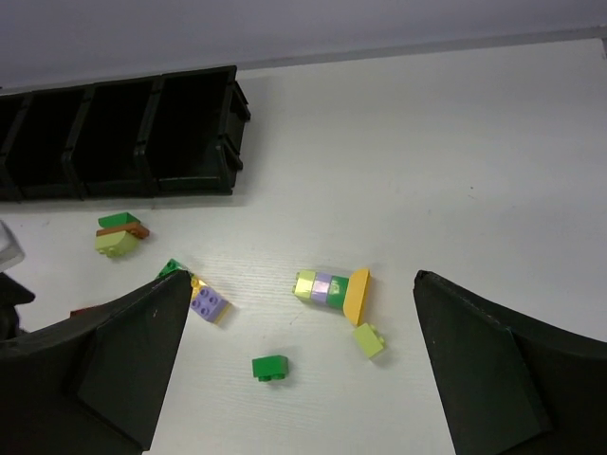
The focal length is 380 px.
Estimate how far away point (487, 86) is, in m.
0.51
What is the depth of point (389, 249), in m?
0.45
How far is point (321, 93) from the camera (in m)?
0.57
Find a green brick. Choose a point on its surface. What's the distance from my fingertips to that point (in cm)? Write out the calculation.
Where the fingertips would meet: at (300, 278), depth: about 14.9 cm
Green brick: at (336, 296), depth: about 40.8 cm
Ahead = object depth - fingertip depth = 40.8 - 14.9 = 25.9 cm
Right of the fingertips: about 3.9 cm
Down from the fingertips: about 5.6 cm
Total distance = sqrt(ahead^2 + right^2 + down^2) = sqrt(25.9^2 + 3.9^2 + 5.6^2) = 26.8 cm
